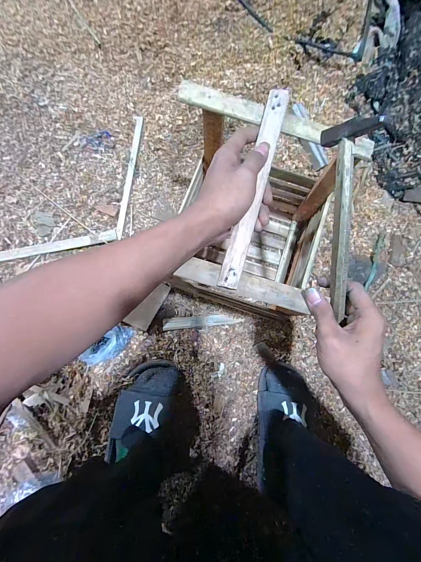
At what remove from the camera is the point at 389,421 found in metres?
0.250

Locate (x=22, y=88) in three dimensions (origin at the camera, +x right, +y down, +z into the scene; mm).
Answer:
(-402, -411, 607)

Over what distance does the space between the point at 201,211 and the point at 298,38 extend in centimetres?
54.4

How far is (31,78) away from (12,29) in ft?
0.404

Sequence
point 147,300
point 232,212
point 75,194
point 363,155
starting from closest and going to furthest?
point 232,212 → point 363,155 → point 147,300 → point 75,194

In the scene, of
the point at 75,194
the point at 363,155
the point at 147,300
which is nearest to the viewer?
the point at 363,155

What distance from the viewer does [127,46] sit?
0.611 metres

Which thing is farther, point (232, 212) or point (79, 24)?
point (79, 24)

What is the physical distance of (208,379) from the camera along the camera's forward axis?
532mm

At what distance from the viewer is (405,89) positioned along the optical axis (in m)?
0.579

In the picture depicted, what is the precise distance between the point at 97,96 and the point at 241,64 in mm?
327

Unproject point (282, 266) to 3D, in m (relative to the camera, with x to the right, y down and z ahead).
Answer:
(0.160, -0.029, 0.570)

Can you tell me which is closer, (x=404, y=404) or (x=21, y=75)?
(x=404, y=404)

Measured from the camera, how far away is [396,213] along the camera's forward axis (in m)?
0.606

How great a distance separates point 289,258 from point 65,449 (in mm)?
578

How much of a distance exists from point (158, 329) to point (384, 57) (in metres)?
0.744

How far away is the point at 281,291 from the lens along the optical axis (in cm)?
30.7

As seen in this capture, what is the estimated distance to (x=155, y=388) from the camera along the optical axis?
0.491 m

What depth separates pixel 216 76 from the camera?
1.911 ft

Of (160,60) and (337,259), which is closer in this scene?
(337,259)

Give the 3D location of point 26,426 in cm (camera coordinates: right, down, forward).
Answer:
(-34.8, 27.8, 49.3)

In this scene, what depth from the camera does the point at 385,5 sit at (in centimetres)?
56.6

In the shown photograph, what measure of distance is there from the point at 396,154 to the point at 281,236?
0.322 m
